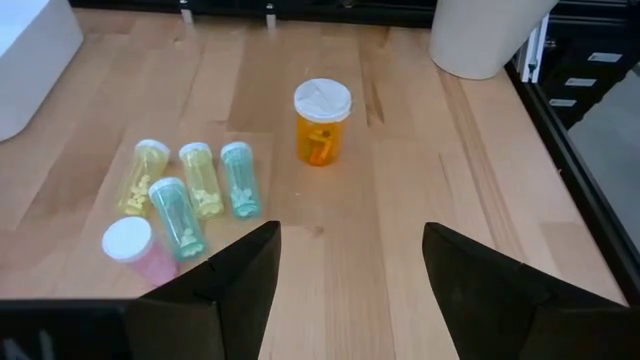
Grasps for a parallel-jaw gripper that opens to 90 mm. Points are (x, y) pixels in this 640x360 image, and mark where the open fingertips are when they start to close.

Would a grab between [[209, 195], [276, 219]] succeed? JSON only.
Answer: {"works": false, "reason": "blocked"}

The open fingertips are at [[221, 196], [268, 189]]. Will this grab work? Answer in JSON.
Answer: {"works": true}

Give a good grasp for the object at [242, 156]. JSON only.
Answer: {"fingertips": [[215, 190], [269, 179]]}

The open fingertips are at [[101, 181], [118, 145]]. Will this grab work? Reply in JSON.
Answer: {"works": false, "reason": "misses"}

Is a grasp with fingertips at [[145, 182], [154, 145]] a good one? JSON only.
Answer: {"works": true}

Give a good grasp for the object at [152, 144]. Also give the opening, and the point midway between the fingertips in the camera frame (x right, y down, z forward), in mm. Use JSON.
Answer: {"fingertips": [[137, 172], [176, 150]], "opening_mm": 37, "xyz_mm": [-144, -19, 281]}

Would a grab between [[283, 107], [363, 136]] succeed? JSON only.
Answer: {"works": true}

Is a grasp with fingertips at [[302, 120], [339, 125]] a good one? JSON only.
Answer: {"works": false, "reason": "too_narrow"}

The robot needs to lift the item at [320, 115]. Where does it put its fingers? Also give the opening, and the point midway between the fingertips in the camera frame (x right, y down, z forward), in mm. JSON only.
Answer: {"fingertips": [[282, 119], [358, 127]], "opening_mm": 66, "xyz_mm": [-2, -51, 277]}

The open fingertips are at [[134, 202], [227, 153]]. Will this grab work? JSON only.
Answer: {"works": false, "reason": "blocked"}

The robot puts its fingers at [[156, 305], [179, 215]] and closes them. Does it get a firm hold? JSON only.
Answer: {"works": true}

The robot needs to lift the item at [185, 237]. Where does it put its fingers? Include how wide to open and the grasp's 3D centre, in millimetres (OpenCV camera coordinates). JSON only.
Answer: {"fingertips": [[141, 200], [230, 198]], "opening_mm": 70, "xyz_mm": [-111, 13, 263]}

